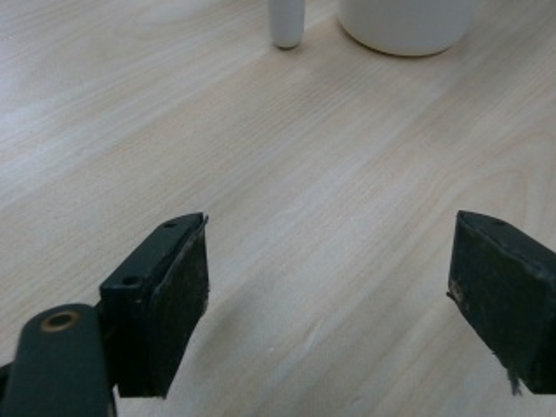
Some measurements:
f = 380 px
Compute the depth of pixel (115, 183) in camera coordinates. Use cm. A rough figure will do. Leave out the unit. 15
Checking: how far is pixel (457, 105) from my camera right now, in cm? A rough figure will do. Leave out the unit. 17
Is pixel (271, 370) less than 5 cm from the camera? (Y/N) N
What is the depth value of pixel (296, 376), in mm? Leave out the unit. 110
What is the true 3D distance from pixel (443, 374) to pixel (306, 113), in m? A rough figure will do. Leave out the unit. 0.12
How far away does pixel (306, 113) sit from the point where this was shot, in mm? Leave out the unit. 170
